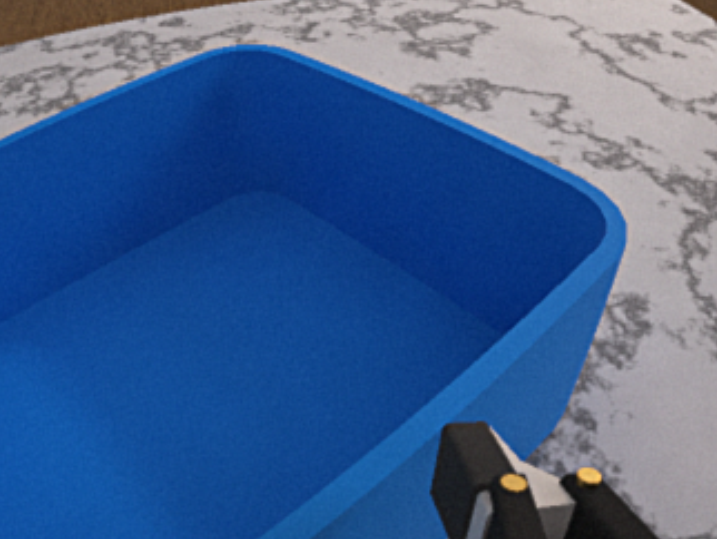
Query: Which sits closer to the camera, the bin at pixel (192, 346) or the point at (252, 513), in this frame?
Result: The point at (252, 513)
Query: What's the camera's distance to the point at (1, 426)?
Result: 239 mm
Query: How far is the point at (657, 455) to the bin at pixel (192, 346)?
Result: 193 mm
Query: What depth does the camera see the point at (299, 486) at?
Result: 229 mm
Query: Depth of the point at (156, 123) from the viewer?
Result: 299 mm
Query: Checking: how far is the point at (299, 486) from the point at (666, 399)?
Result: 155 mm
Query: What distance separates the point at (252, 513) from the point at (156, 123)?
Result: 178 mm
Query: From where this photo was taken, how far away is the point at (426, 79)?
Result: 477 mm
